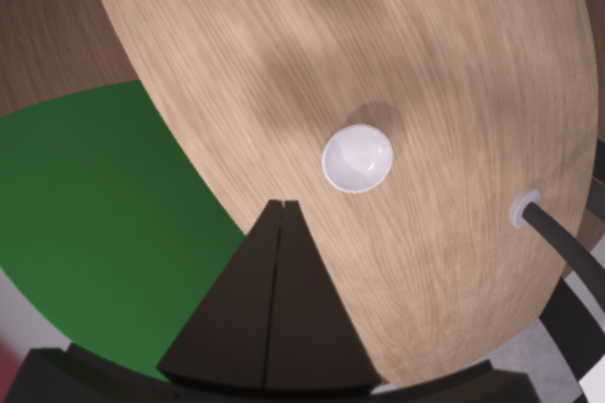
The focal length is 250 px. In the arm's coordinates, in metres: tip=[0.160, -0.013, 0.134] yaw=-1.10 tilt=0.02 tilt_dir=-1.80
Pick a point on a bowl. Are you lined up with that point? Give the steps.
Bowl: pixel (356, 158)
Going straight down, the gripper lands at: (288, 126)
Offset right in the picture ≈ 0.085 m
Offset up in the picture ≈ -0.038 m
Picture right, in the arm's axes = (cos(yaw), sin(yaw)) = (cos(-1.10), sin(-1.10)) = (0.454, -0.891)
Picture up, in the arm's axes = (-sin(yaw), cos(yaw)) = (0.891, 0.454)
Move = offset right × picture right + offset up × picture up = 0.085 × (0.454, -0.891) + (-0.038) × (0.891, 0.454) = (0.005, -0.093) m
Goal = tip + move = (0.160, -0.013) + (0.005, -0.093) = (0.165, -0.106) m
Distance to move = √(0.005² + (-0.093)²) = 0.093 m
Lined up (within 0.02 m)? 0.093 ≥ 0.02, so no
